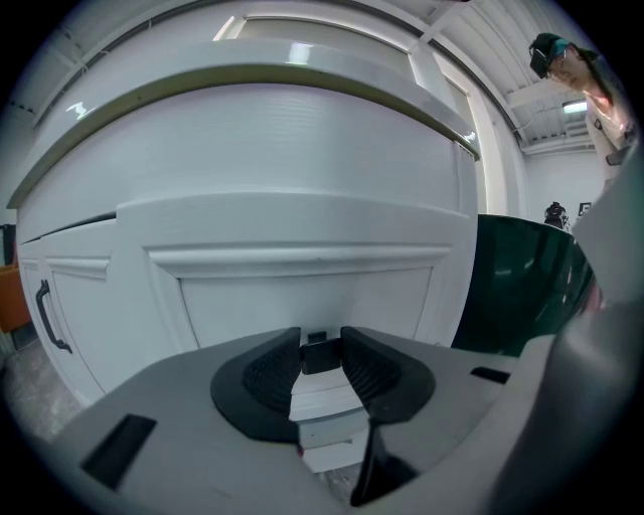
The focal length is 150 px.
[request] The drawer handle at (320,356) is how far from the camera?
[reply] 9.4 cm
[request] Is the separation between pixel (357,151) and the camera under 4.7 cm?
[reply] No
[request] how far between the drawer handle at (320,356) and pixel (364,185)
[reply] 12.7 cm
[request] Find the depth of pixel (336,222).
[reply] 9.7 cm
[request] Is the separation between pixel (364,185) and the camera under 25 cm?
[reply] Yes
